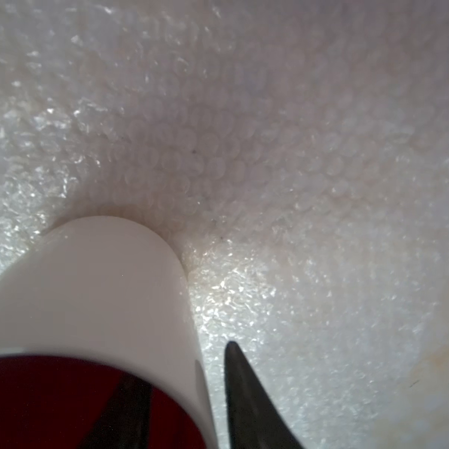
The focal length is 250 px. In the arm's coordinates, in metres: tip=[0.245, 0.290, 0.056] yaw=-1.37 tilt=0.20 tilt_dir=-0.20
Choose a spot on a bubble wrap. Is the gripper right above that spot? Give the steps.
Bubble wrap: at (327, 142)
Where the gripper would land: (184, 291)
Gap right in the picture ≈ 0.070 m
Gap up in the picture ≈ 0.074 m
Picture right, in the arm's axes = (cos(yaw), sin(yaw)) = (cos(-1.37), sin(-1.37)) = (0.199, -0.980)
Picture up, in the arm's axes = (-sin(yaw), cos(yaw)) = (0.980, 0.199)
Move = gap right · picture right + gap up · picture up = 0.070 · (0.199, -0.980) + 0.074 · (0.980, 0.199) = (0.086, -0.054) m
Target = tip + move = (0.245, 0.290) + (0.086, -0.054) = (0.331, 0.236) m
Length of the move = √(0.086² + (-0.054)²) = 0.102 m
Lined up (within 0.02 m)? 0.102 ≥ 0.02, so no
